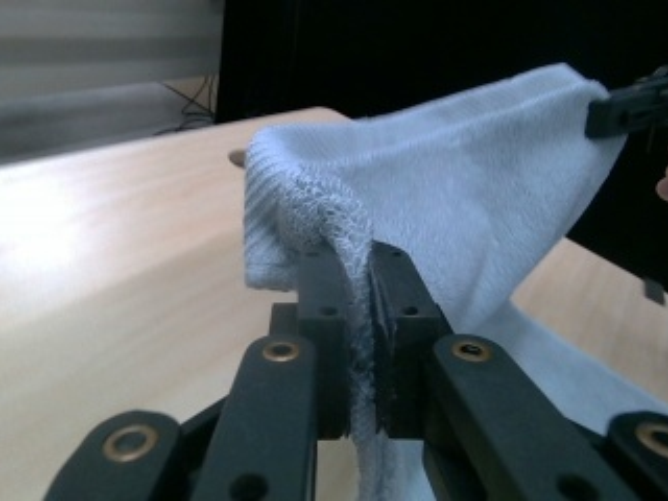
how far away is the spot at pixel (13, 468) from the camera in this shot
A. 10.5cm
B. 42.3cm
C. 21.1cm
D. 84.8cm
C

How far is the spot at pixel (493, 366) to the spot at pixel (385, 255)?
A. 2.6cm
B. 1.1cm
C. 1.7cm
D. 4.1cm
D

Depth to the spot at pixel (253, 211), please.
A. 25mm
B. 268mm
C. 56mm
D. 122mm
D

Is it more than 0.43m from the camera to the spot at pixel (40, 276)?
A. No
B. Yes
A

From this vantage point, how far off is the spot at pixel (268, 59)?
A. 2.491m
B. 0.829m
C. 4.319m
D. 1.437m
D

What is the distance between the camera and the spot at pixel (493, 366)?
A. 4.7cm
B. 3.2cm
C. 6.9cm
C

